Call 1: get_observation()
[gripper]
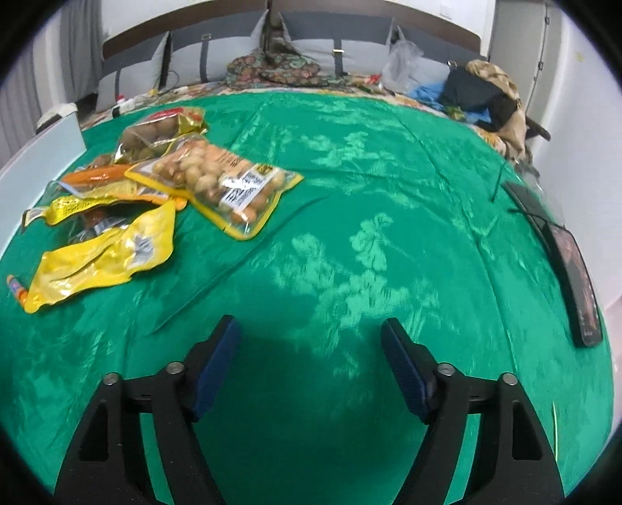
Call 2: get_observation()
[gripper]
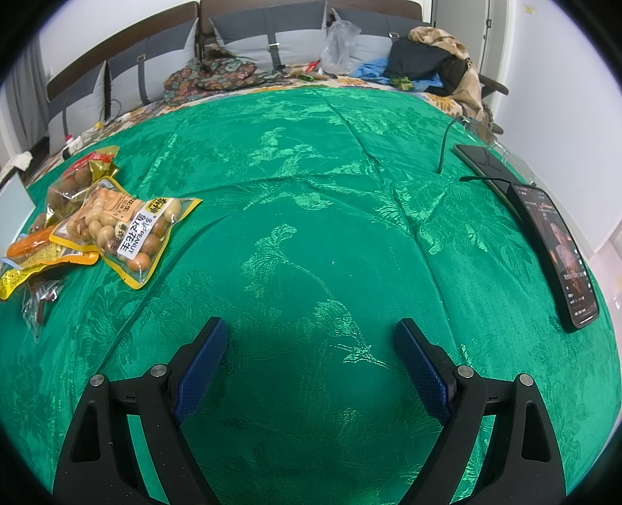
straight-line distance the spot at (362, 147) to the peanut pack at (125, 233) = 24.0 centimetres.
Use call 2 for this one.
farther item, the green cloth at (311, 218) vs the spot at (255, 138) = The spot at (255, 138).
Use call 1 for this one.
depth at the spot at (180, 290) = 13.5 centimetres.
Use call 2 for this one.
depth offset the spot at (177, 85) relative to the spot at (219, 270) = 59.2 centimetres.
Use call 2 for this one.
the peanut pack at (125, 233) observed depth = 13.9 centimetres.
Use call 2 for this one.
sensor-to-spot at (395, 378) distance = 10.3 centimetres.
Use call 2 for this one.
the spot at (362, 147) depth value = 23.7 centimetres.
